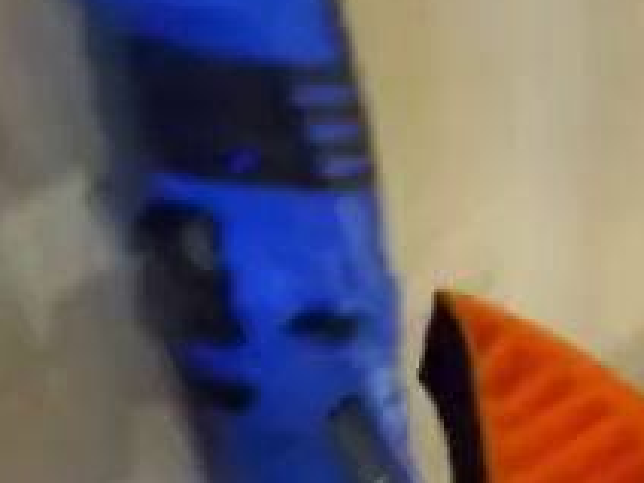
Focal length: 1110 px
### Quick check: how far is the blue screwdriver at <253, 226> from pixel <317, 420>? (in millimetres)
That's roughly 47 mm.

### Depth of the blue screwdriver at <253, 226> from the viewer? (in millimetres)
201 mm.

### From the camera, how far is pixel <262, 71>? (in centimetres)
Roughly 18.4 cm from the viewpoint.

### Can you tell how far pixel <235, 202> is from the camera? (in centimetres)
That's 19.7 cm.

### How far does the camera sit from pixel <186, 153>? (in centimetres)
I'd estimate 19.1 cm.

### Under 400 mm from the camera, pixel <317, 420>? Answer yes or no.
Yes

